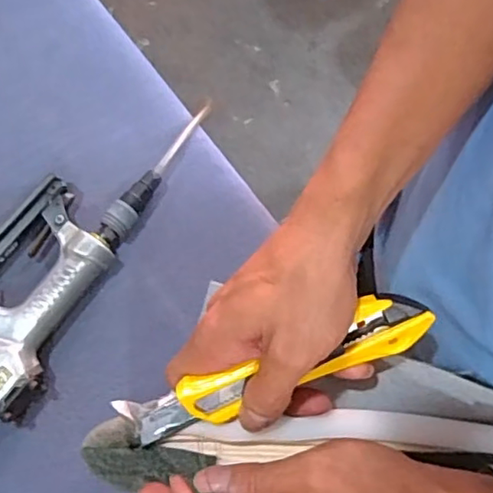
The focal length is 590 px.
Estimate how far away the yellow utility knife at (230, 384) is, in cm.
31.7
